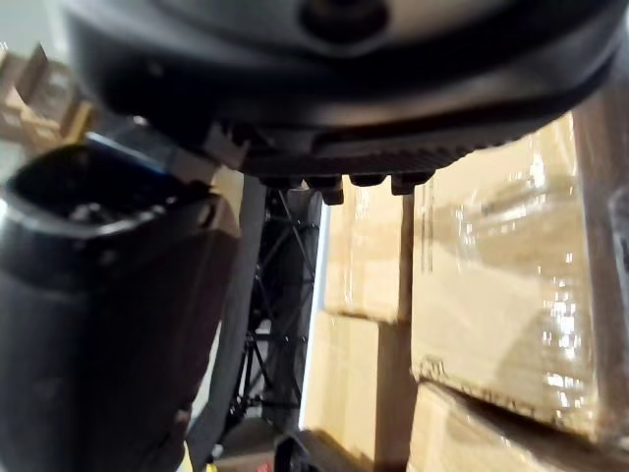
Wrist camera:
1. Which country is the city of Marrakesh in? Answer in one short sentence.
Marrakesh is in Morocco.
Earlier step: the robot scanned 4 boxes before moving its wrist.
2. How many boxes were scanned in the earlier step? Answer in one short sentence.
The robot scanned 4 boxes.
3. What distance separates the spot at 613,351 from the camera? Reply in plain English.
Looking through the camera, the spot at 613,351 is about 14.2 centimeters away.
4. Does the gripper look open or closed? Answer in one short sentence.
It looks open, with a gap between the dark part at the top and the one at the left.
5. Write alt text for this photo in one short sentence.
Black gripper parts in front of stacked cardboard boxes covered in shiny clear plastic.
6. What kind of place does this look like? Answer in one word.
Warehouse
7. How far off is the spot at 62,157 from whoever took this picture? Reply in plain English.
The spot at 62,157 has a depth from the camera of 4.9 centimeters.
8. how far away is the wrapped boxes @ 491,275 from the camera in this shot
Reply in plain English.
The distance from the camera to the wrapped boxes @ 491,275 is 20.0 centimeters.
